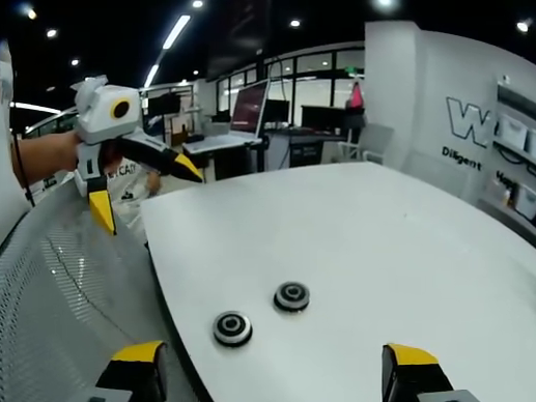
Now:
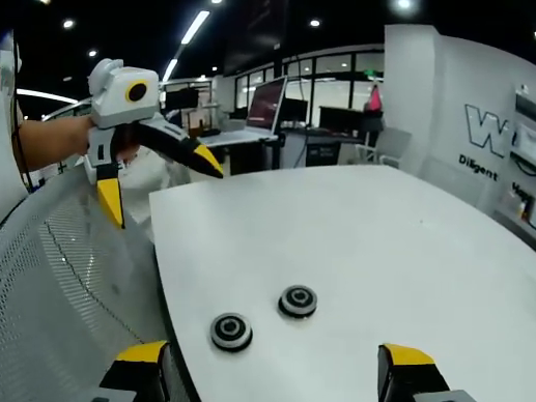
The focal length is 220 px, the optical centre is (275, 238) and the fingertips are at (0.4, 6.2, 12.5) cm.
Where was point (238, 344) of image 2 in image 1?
[239, 339]
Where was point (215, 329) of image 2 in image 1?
[217, 327]
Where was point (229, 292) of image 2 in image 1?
[222, 292]
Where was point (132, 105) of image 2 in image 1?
[116, 121]
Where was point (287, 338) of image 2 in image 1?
[283, 332]
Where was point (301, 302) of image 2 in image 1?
[294, 296]
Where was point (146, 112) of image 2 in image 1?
[129, 127]
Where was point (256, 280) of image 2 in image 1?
[249, 280]
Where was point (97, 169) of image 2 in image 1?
[88, 182]
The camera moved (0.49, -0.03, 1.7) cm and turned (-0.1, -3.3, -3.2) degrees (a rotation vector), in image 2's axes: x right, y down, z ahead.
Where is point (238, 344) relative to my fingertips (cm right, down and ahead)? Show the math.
Match in image 1: (239, 339)
Lens distortion: too large to triangulate
Depth ≈ 19.2 cm
Right of the camera ≈ -3.5 cm
Down from the camera ≈ 10.2 cm
Offset = (right, down, depth) - fingertips = (-3.5, 10.2, 19.2) - (0.4, 6.2, 12.5) = (-3.9, 4.0, 6.7) cm
Between the fingers? no
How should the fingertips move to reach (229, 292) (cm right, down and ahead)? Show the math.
Match in image 1: (222, 292)
Lens distortion: small
Without the rotation = (222, 292) rotated by (0.1, 3.3, 3.2) degrees = (232, 288)
Parallax in y = 288 - 292 = -4 px, too small to triangulate
Depth ≈ 26.9 cm
Right of the camera ≈ -5.8 cm
Down from the camera ≈ 6.9 cm
Offset = (right, down, depth) - fingertips = (-5.8, 6.9, 26.9) - (0.4, 6.2, 12.5) = (-6.2, 0.7, 14.4) cm
Between the fingers? no
